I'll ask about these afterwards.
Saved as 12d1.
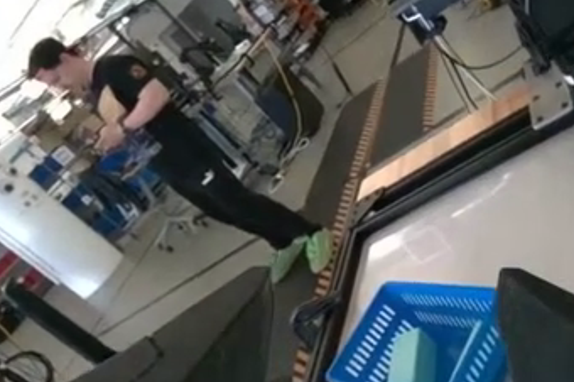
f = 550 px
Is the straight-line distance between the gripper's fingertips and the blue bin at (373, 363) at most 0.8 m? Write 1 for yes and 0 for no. 1
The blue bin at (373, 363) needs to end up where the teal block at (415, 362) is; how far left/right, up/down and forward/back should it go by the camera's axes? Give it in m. 0.034 m right, 0.017 m up and 0.050 m back.
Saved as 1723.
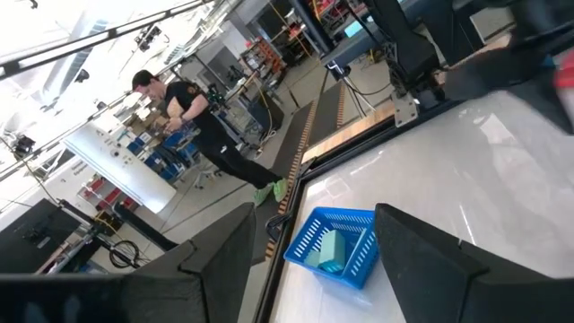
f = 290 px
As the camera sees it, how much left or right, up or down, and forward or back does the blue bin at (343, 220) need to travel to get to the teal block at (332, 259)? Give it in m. 0.027 m left, 0.053 m down and 0.047 m back.
